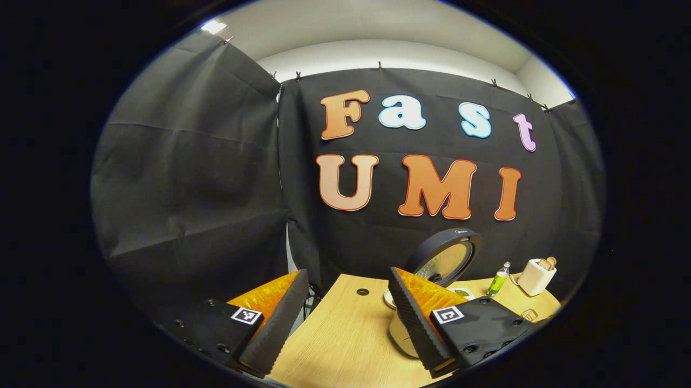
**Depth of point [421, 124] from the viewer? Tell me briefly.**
Estimated at 72.2 centimeters.

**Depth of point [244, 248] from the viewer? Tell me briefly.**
Estimated at 65.3 centimeters.

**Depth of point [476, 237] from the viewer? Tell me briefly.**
Estimated at 31.3 centimeters.

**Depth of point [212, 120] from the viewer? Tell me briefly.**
Estimated at 47.2 centimeters.

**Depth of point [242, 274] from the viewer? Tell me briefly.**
Estimated at 61.2 centimeters.

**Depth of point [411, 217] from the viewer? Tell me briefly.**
Estimated at 77.1 centimeters.

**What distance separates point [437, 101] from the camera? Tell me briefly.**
68.0 centimeters, roughly.

